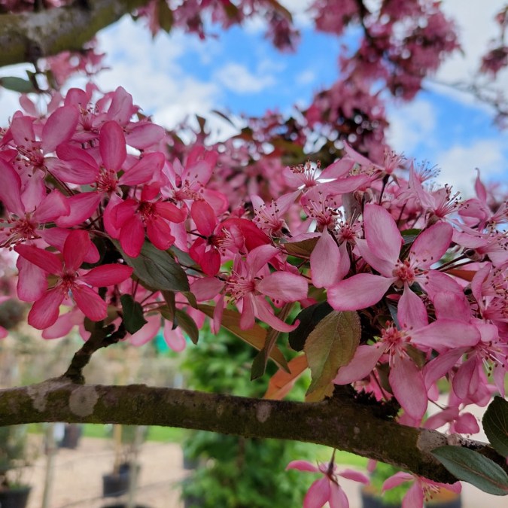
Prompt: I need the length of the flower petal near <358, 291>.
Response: About 22mm.

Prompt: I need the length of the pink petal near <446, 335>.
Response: About 20mm.

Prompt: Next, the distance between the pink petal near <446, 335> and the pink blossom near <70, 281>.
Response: About 123mm apart.

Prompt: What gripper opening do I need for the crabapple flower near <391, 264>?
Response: I'd estimate 43mm.

